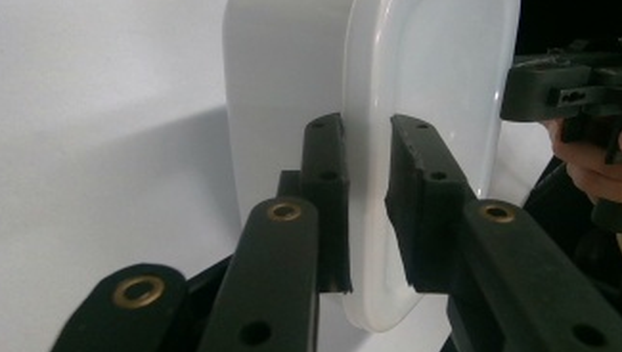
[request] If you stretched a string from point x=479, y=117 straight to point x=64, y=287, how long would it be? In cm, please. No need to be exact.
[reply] 17 cm
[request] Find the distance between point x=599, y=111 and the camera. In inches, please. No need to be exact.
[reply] 7 in
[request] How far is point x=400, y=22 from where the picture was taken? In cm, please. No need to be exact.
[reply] 11 cm
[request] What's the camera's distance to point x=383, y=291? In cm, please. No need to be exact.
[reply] 13 cm
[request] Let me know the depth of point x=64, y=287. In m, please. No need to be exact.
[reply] 0.13 m
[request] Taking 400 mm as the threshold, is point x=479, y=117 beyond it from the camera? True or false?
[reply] false
